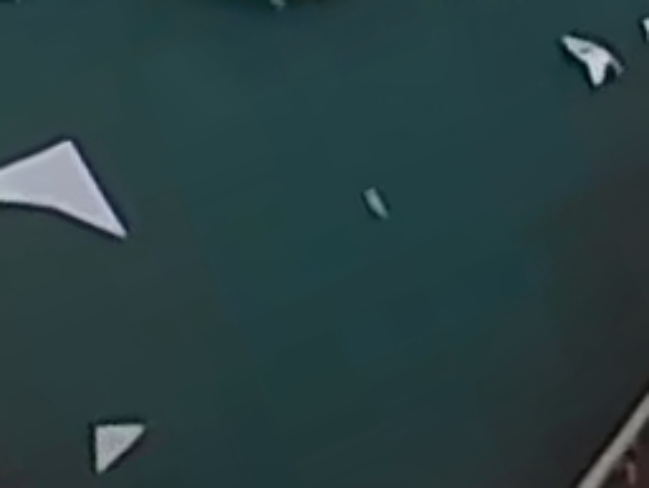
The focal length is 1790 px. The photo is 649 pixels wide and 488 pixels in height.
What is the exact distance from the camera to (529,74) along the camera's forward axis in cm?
48.5

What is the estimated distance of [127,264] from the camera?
1.483ft

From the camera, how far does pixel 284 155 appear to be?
450mm

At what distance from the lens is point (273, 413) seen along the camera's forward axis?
1.474ft

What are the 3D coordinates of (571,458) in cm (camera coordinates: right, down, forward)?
(5.9, 5.1, 43.2)

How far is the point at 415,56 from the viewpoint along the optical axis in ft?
1.589

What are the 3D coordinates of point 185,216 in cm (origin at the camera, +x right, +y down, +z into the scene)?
(-3.5, -0.7, 45.0)

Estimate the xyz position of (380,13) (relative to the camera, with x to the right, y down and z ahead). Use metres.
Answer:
(0.015, -0.063, 0.492)

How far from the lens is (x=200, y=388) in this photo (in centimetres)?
45.2

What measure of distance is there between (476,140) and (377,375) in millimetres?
72

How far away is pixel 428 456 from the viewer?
0.439 meters

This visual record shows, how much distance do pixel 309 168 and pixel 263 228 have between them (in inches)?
0.79

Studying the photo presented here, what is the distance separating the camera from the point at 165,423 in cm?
45.3

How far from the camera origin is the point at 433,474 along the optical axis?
0.439 meters
